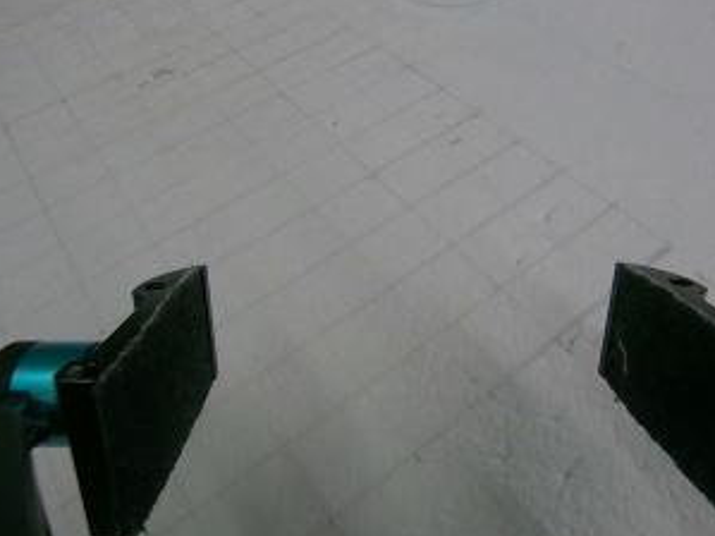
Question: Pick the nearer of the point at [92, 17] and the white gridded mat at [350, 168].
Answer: white gridded mat at [350, 168]

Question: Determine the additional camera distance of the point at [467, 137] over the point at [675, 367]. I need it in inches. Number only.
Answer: 3.9

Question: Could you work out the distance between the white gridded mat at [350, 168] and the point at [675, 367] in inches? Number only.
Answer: 4.7

